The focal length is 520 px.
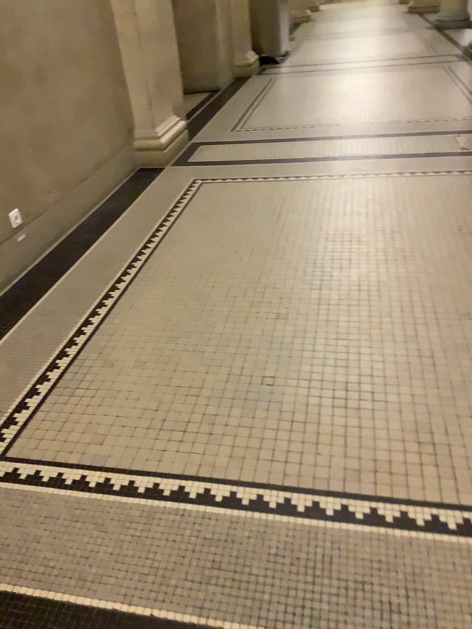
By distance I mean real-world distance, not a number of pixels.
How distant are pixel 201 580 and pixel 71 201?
2603mm

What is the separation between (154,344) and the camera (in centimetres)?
221

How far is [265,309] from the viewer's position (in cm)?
237

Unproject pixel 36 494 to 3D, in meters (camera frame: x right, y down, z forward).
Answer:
(-0.61, 0.57, 1.61)

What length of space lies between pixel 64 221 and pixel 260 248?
4.18ft

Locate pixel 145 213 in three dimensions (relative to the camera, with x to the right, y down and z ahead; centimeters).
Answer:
(-61, -64, 354)

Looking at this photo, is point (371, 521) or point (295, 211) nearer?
point (371, 521)

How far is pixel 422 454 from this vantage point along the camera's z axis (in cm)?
159

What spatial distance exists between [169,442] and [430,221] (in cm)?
210

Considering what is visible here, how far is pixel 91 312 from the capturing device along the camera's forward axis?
2488 millimetres

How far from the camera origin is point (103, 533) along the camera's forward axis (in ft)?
4.80

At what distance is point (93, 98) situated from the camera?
139 inches

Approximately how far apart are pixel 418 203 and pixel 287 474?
2263mm

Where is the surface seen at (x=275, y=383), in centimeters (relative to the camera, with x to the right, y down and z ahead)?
(15, 28, 194)

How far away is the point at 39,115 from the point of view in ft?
9.61

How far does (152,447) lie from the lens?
172 cm

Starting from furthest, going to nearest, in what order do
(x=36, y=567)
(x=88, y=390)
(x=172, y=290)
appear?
(x=172, y=290), (x=88, y=390), (x=36, y=567)

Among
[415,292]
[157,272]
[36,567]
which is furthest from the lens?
[157,272]

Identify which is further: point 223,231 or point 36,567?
point 223,231

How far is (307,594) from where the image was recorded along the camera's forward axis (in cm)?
127

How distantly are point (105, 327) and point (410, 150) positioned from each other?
3.03 metres

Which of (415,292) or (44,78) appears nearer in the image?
(415,292)

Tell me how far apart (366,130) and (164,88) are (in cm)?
187
